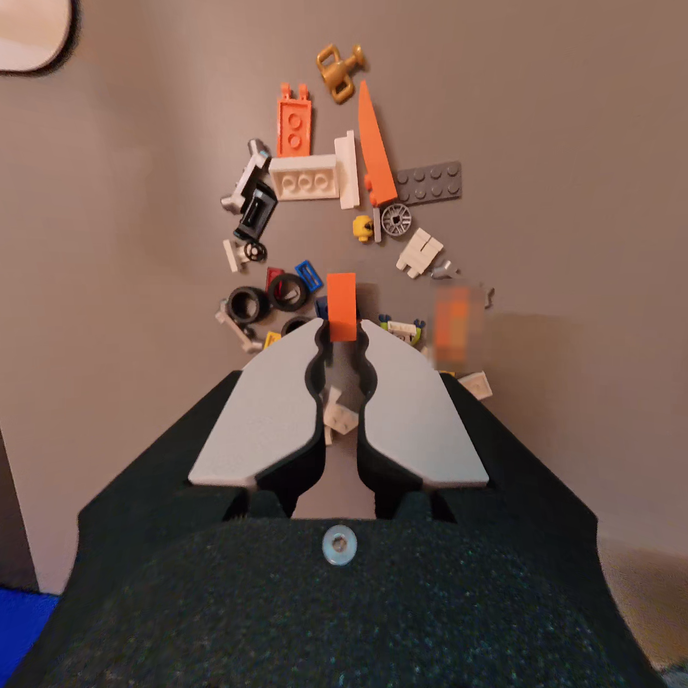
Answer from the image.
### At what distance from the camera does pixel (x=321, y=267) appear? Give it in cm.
About 16.1 cm

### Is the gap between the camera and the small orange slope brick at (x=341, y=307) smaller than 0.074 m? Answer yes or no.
No

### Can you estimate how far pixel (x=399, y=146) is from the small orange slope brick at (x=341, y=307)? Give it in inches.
About 3.3 in

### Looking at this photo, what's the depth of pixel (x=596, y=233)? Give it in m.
About 0.149 m

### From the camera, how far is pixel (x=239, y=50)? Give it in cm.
About 13.6 cm

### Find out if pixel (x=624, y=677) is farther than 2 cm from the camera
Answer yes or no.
Yes

